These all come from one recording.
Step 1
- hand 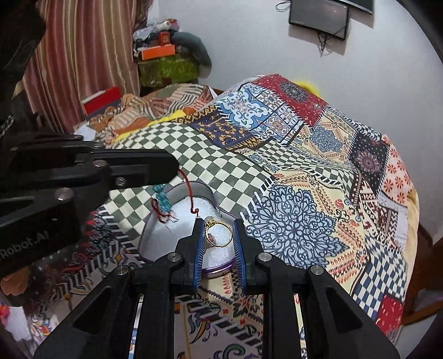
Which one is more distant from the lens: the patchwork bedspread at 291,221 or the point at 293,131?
The point at 293,131
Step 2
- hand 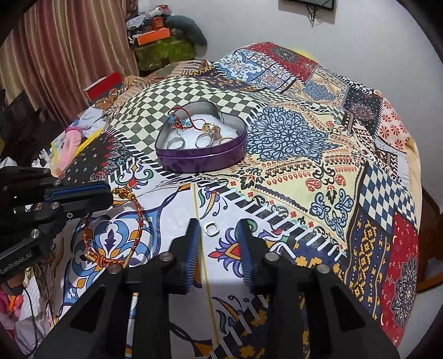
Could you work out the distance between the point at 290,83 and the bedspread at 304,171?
420 mm
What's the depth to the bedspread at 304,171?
141 mm
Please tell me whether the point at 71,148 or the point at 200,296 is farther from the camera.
The point at 71,148
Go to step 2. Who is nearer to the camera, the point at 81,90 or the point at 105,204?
The point at 105,204
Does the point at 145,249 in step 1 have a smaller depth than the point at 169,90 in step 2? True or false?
True
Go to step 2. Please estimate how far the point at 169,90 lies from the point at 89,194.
241 mm
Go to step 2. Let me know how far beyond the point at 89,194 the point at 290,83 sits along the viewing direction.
315 mm
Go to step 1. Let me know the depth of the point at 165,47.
1007 mm
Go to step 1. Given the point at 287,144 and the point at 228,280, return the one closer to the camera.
The point at 228,280
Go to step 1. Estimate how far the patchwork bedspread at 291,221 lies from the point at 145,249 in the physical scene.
161 mm
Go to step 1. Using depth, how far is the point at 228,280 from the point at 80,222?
140 mm
